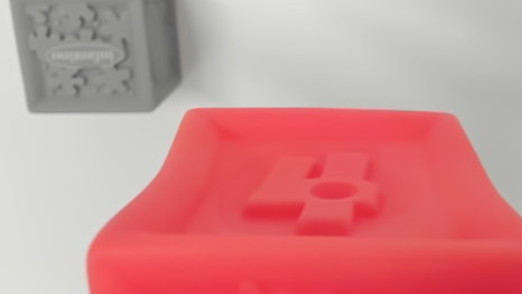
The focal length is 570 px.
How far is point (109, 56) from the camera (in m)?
0.244
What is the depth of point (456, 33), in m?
0.293
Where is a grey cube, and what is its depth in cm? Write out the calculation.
Location: (96, 40)
Endpoints: (18, 46), (177, 46)
Apparent size = 177 - 18 = 159 px
Physical size ≈ 7.1 cm
Distance = focal length · physical size / apparent size = 570 · 7.1 / 159 = 25.5 cm
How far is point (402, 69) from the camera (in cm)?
29.8
